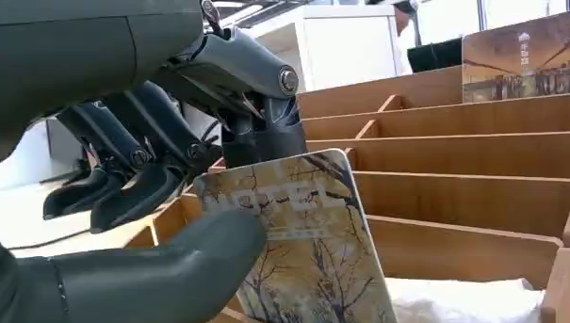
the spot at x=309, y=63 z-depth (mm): 528
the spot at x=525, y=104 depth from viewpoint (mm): 190
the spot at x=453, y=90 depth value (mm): 241
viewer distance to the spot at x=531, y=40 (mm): 209
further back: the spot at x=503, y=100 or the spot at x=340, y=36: spot at x=340, y=36
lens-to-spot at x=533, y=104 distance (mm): 188
